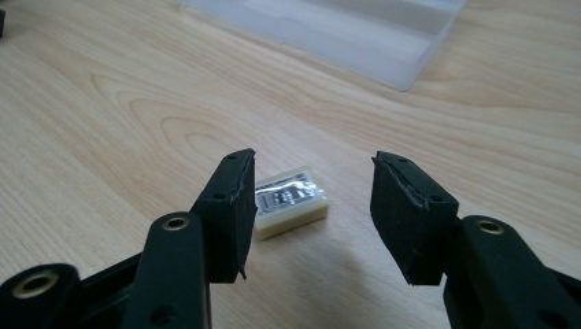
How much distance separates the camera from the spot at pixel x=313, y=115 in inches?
6.7 in
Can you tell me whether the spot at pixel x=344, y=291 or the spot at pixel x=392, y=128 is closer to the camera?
the spot at pixel x=344, y=291
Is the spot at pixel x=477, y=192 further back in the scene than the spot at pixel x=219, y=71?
no
